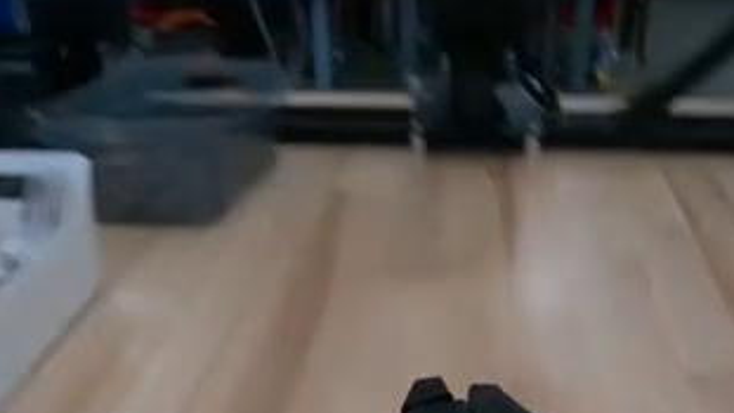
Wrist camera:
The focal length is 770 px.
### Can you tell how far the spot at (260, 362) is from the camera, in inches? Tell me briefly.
The range from the camera to the spot at (260, 362) is 16.2 inches.

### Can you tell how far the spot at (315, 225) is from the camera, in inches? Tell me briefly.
The range from the camera to the spot at (315, 225) is 22.7 inches.

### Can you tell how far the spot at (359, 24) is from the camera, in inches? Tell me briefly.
The range from the camera to the spot at (359, 24) is 124.4 inches.

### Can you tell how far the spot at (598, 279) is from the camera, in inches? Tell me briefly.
The range from the camera to the spot at (598, 279) is 19.2 inches.

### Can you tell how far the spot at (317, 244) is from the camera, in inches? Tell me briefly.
The range from the camera to the spot at (317, 244) is 21.6 inches.

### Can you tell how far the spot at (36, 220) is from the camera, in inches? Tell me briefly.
The range from the camera to the spot at (36, 220) is 19.8 inches.

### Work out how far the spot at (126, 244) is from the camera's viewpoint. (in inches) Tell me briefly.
The distance between the lens and the spot at (126, 244) is 22.1 inches.

